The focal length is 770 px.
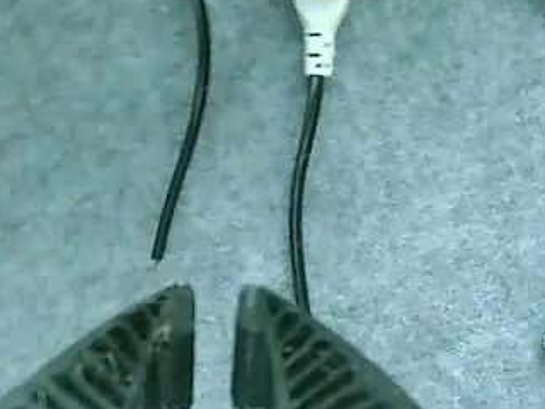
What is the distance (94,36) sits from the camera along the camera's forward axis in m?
0.286

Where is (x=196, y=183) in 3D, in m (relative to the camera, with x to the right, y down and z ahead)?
(-0.028, -0.008, 0.281)

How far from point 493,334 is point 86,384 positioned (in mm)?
203

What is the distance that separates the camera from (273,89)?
27.9cm

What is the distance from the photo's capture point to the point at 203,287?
11.05 inches

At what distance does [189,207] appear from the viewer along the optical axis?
28.2 cm

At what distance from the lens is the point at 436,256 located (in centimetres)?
27.3

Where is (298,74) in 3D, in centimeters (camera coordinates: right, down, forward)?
(1.0, -4.8, 27.9)

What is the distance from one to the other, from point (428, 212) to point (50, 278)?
141 millimetres

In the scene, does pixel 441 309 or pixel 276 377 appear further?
pixel 441 309

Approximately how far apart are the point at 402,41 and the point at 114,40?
0.107m

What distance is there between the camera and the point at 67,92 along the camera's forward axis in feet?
0.942

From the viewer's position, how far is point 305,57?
0.269 meters

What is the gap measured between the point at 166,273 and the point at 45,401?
0.624 feet

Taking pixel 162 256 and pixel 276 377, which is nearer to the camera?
pixel 276 377

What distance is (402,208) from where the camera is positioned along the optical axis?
0.274m

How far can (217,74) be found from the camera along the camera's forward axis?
0.281 m

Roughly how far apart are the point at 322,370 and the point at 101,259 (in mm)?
190

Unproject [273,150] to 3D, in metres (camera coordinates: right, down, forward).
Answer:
(0.000, -0.020, 0.279)

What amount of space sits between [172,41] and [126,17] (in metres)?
0.020

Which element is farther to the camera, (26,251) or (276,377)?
(26,251)
